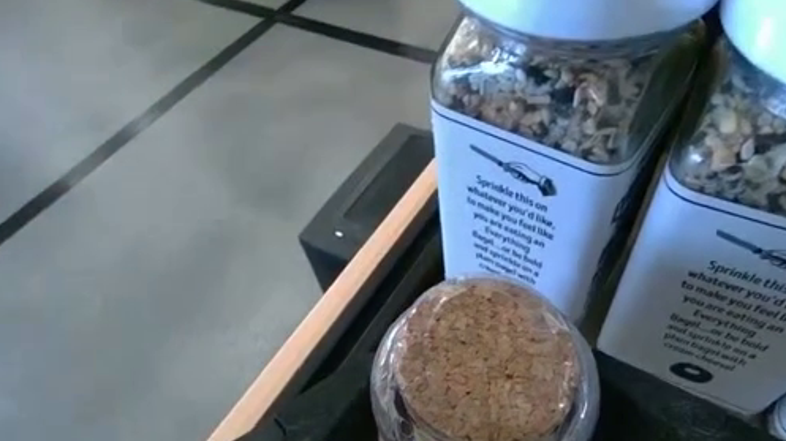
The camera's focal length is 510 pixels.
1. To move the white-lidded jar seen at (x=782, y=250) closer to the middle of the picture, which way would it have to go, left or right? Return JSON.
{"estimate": "left"}
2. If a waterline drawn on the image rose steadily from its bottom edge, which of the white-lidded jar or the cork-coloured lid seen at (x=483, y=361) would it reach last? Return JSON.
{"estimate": "the white-lidded jar"}
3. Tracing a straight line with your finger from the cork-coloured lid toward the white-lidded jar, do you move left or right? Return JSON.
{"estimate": "right"}
